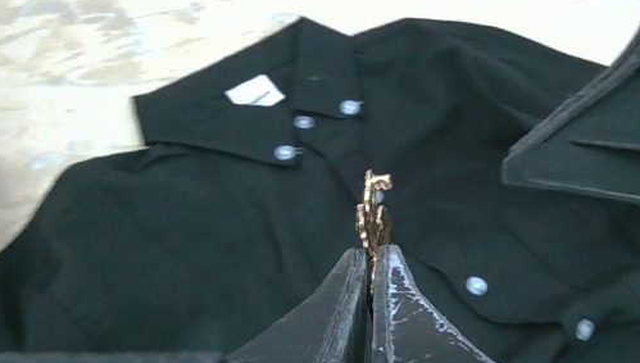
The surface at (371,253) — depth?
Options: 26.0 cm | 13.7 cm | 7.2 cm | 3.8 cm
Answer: 13.7 cm
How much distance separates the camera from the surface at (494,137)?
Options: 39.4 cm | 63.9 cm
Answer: 39.4 cm
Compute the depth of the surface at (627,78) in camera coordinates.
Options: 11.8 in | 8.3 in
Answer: 8.3 in
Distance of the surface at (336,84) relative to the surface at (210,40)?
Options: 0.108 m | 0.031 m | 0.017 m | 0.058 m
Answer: 0.108 m
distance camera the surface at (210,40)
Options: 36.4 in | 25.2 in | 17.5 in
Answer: 17.5 in
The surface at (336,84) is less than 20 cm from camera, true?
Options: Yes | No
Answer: No
